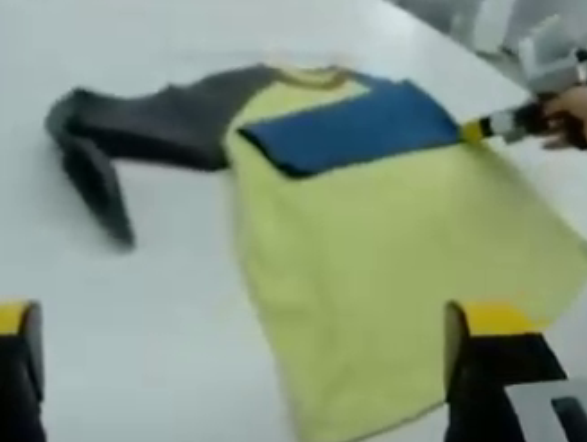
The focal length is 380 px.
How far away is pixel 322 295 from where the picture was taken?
0.839 feet

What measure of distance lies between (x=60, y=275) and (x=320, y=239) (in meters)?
0.187

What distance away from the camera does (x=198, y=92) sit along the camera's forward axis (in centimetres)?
40.3

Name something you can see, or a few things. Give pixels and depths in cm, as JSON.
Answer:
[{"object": "garment", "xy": [388, 245], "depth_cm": 30.2}, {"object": "blue sleeve", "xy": [352, 123], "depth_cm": 42.1}]

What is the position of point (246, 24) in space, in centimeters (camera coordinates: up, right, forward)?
(35.5, -7.9, 62.7)

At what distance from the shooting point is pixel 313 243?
11.30 inches

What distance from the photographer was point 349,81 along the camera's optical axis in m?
0.510

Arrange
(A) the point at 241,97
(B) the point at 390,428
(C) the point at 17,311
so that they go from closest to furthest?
1. (C) the point at 17,311
2. (B) the point at 390,428
3. (A) the point at 241,97

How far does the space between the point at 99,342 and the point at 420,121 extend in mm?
434

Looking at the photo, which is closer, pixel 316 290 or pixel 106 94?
pixel 316 290

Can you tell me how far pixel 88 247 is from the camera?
23.5 centimetres

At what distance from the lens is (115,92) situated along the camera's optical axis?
0.377 m

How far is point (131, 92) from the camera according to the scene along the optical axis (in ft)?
1.254

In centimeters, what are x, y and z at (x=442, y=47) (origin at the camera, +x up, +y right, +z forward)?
(39.6, 37.4, 80.8)

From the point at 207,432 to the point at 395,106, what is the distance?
0.436m

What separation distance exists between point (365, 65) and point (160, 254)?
48.1 centimetres

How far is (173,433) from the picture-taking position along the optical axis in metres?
0.170

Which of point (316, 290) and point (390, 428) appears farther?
point (316, 290)
